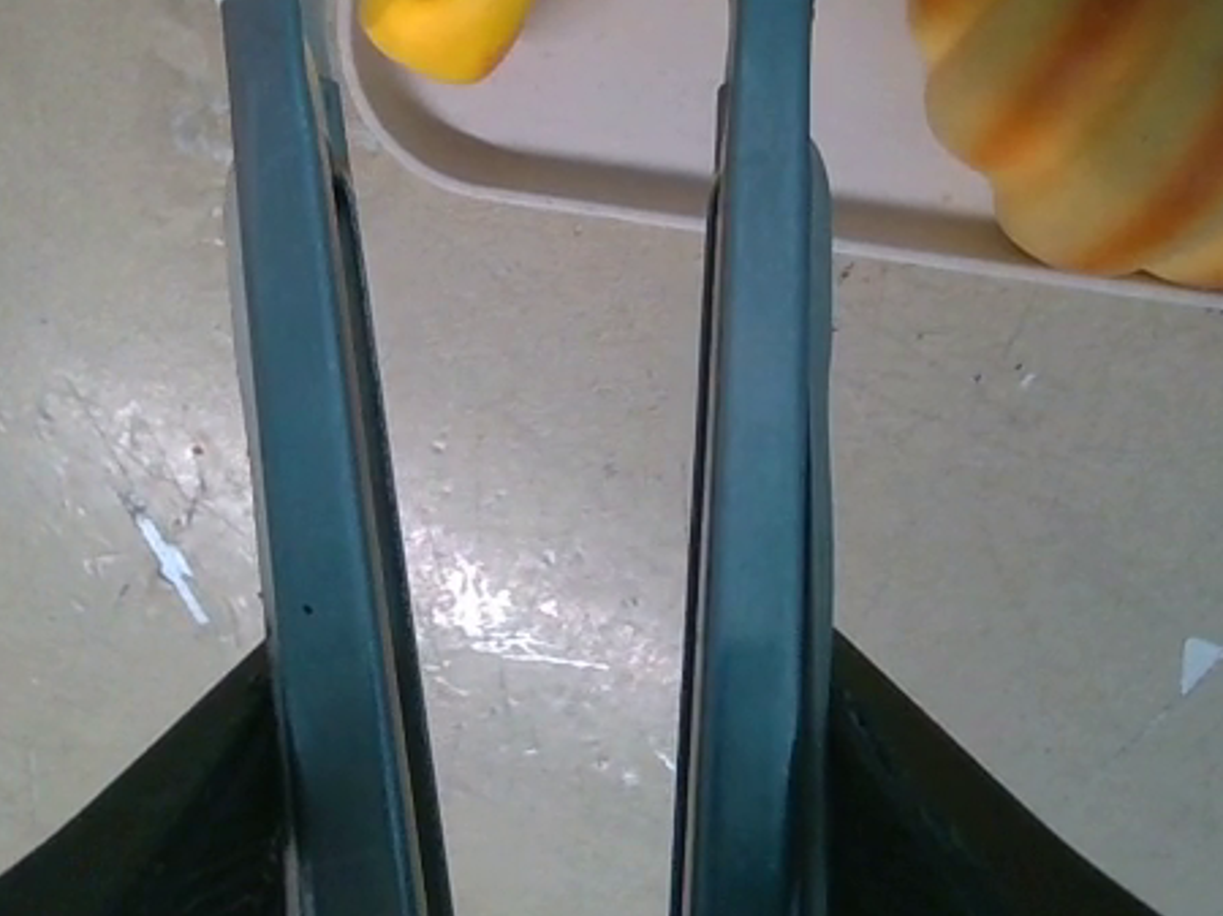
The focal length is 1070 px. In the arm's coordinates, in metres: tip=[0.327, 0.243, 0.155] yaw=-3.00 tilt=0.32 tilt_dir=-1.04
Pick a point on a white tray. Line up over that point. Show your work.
White tray: at (593, 120)
Spot straight below the gripper: (636, 339)
Error right in the image ≈ -0.008 m
Error up in the image ≈ 0.049 m
Image right, in the arm's axes = (cos(yaw), sin(yaw)) = (cos(-3.00), sin(-3.00)) = (-0.990, -0.141)
Image up, in the arm's axes = (-sin(yaw), cos(yaw)) = (0.141, -0.990)
Move = error right × image right + error up × image up = -0.008 × (-0.990, -0.141) + 0.049 × (0.141, -0.990) = (0.015, -0.047) m
Target = tip + move = (0.327, 0.243) + (0.015, -0.047) = (0.342, 0.196) m
Distance to move = √(0.015² + (-0.047)²) = 0.049 m
Lined up already (within 0.02 m)? 0.049 ≥ 0.02, so no
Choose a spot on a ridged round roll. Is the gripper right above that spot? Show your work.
Ridged round roll: at (1167, 63)
Spot straight below the gripper: (636, 339)
Error right in the image ≈ 0.087 m
Error up in the image ≈ 0.056 m
Image right, in the arm's axes = (cos(yaw), sin(yaw)) = (cos(-3.00), sin(-3.00)) = (-0.990, -0.141)
Image up, in the arm's axes = (-sin(yaw), cos(yaw)) = (0.141, -0.990)
Move = error right × image right + error up × image up = 0.087 × (-0.990, -0.141) + 0.056 × (0.141, -0.990) = (-0.078, -0.068) m
Target = tip + move = (0.327, 0.243) + (-0.078, -0.068) = (0.249, 0.175) m
Distance to move = √((-0.078)² + (-0.068)²) = 0.103 m
Lined up (within 0.02 m)? 0.103 ≥ 0.02, so no
